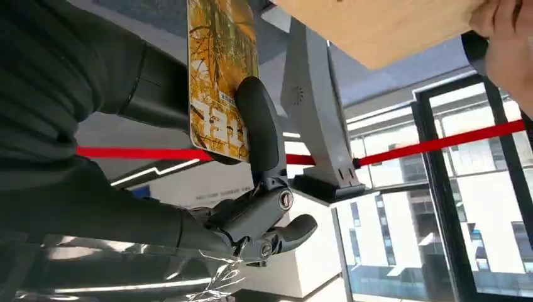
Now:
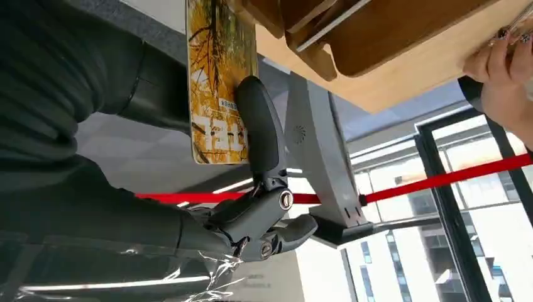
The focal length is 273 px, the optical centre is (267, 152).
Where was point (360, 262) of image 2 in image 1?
[349, 224]
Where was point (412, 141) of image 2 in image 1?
[409, 109]
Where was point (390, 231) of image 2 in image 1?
[380, 195]
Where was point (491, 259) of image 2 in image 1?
[473, 224]
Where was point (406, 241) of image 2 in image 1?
[395, 206]
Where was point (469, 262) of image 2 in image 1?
[452, 227]
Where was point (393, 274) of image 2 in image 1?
[380, 237]
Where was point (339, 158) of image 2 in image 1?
[336, 122]
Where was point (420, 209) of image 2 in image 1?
[411, 175]
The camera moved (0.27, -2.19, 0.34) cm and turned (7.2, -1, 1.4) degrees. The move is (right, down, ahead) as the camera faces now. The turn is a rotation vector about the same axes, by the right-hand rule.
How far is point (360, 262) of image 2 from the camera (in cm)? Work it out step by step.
Match in image 1: (349, 224)
Lens distortion: small
Corrected for the turn = (349, 224) rotated by (-7.2, 1, -1.4) degrees = (360, 260)
Parallax in y = 260 - 262 = -2 px, too small to triangulate
Estimated depth ≈ 367.7 cm
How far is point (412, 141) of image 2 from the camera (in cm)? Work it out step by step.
Match in image 1: (409, 109)
Lens distortion: small
Corrected for the turn = (409, 109) rotated by (-7.2, 1, -1.4) degrees = (413, 140)
Parallax in x = 413 - 412 = 1 px, too small to triangulate
Estimated depth ≈ 327.5 cm
